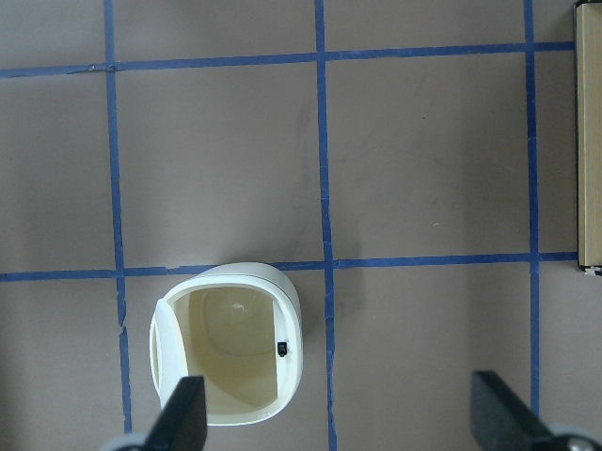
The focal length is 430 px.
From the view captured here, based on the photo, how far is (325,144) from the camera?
48.7 cm

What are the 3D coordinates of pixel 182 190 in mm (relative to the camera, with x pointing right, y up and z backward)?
(-142, 37, -494)

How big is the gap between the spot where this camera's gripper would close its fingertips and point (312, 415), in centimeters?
38.5

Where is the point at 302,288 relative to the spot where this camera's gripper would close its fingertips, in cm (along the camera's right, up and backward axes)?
(-1.6, -1.6, -33.8)

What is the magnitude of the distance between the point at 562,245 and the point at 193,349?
1.381 feet

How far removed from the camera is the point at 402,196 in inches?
19.25

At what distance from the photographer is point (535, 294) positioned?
0.493 metres

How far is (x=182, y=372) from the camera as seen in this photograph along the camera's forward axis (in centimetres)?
35.8

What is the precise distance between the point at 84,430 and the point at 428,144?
525mm

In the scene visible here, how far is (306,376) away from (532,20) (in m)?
0.472

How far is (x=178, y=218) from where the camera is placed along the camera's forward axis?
1.629 feet

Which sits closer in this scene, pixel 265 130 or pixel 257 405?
pixel 257 405

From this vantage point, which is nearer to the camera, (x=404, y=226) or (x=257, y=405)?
(x=257, y=405)

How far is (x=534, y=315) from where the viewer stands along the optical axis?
49.4 centimetres

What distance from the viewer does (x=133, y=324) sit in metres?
0.507

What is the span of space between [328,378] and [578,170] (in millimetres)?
366

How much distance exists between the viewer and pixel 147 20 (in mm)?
483

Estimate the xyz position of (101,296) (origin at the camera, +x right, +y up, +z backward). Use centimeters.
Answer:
(-23.9, -8.6, -50.6)

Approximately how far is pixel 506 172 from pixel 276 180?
258 mm

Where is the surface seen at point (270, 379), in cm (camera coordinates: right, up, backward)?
(-3.7, -16.1, -44.5)

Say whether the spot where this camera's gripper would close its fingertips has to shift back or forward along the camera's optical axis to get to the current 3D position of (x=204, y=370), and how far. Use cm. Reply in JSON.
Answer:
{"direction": "forward", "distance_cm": 28.0}

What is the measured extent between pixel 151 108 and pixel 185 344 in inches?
10.31

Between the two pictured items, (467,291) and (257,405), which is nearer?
(257,405)

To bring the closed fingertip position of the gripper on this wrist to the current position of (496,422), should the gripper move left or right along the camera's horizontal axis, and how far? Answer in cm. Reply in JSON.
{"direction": "right", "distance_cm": 4.5}

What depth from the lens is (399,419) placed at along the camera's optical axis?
50.5cm
